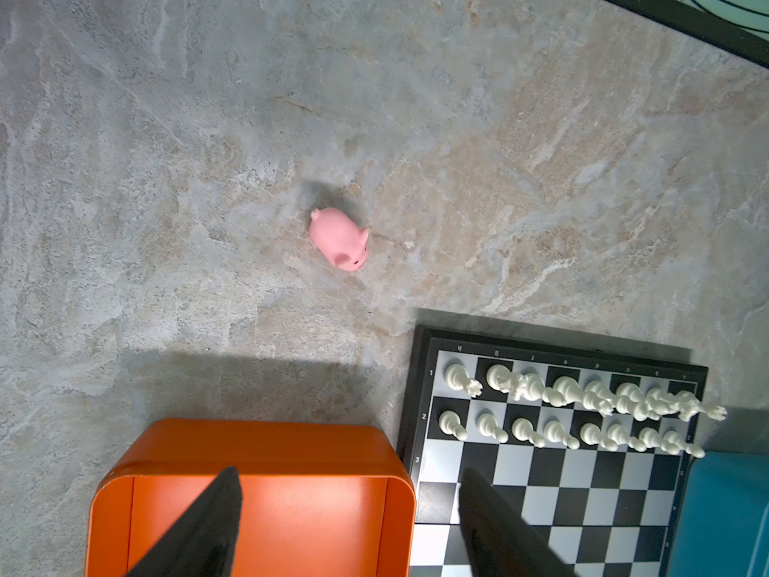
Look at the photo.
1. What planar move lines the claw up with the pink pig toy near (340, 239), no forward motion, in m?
left: 0.003 m; up: 0.023 m
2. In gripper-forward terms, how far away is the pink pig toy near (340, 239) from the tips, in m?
~0.147 m
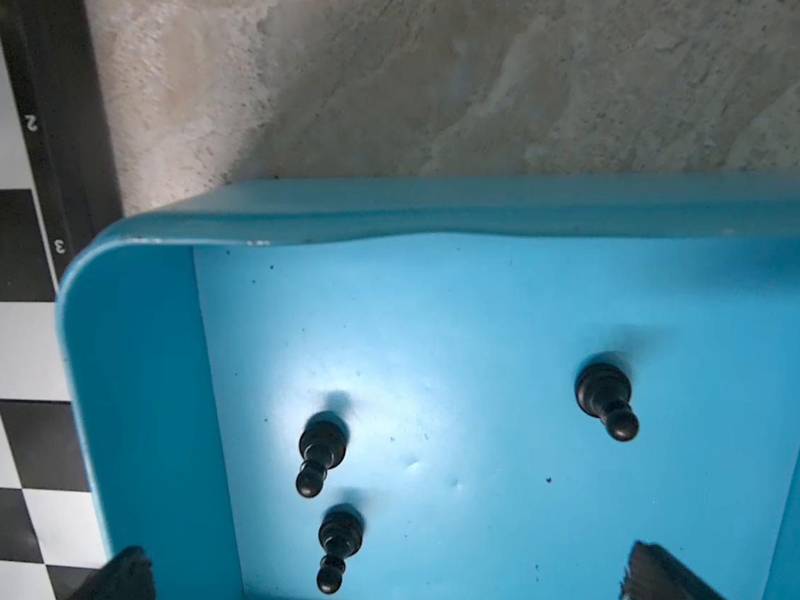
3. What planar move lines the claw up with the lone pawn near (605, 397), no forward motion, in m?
right: 0.063 m; up: 0.003 m
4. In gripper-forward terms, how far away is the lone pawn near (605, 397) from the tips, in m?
~0.047 m
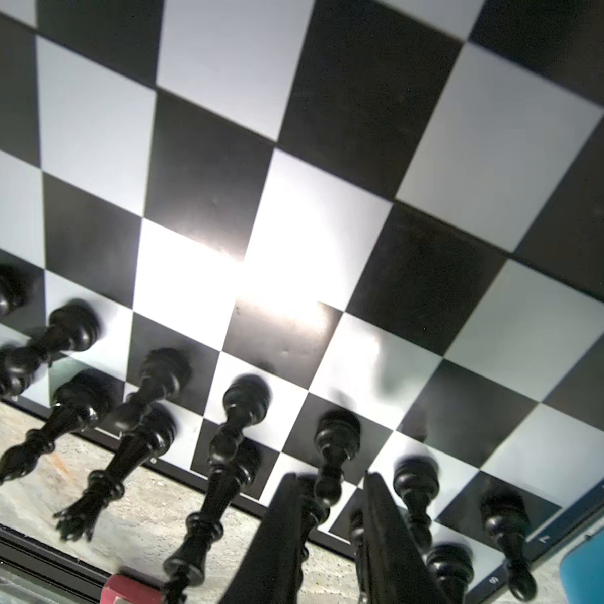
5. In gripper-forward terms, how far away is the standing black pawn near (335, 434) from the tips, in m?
~0.020 m
